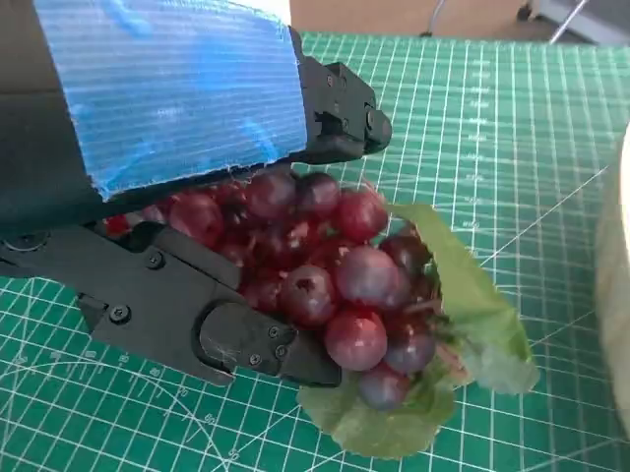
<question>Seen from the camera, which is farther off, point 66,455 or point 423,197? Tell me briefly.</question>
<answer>It would be point 423,197.</answer>
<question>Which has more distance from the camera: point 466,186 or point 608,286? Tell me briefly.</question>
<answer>That's point 466,186.</answer>
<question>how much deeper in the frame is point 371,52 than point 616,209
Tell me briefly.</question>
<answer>The gap is 15.4 cm.</answer>
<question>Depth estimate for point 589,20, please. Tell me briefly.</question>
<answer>Somewhere near 160.2 cm.</answer>
